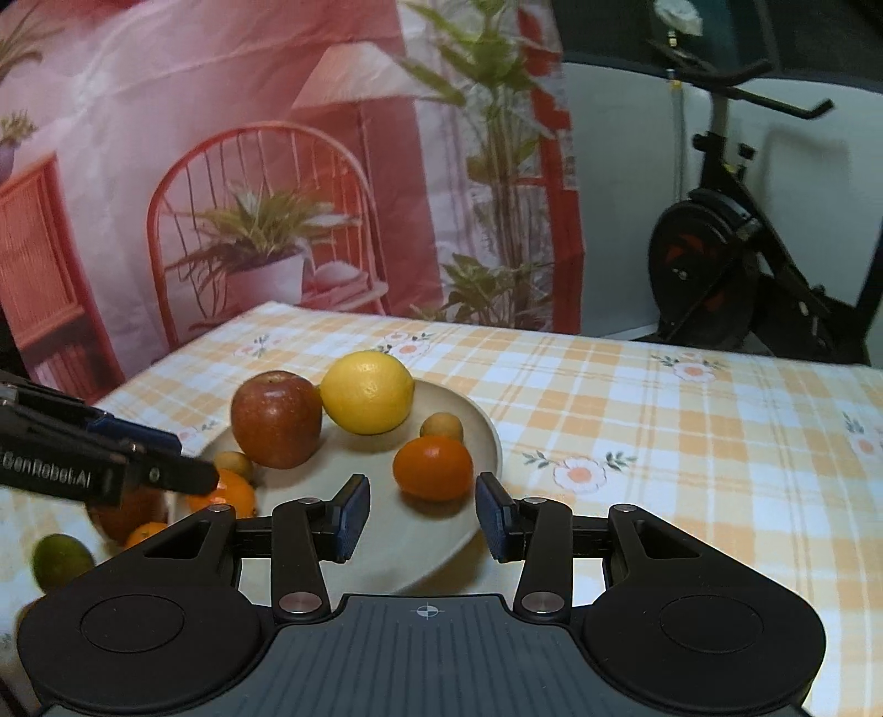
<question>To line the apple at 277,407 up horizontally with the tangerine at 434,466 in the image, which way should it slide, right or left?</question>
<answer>Right</answer>
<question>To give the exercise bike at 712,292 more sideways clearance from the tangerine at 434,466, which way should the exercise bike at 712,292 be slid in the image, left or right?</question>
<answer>Right</answer>
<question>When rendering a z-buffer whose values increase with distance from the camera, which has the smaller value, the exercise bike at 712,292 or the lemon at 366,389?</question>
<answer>The lemon</answer>
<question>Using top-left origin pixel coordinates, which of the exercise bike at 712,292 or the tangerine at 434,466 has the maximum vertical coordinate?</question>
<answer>The tangerine</answer>
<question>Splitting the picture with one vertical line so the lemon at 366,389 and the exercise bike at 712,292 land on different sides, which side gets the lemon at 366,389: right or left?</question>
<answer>Left</answer>
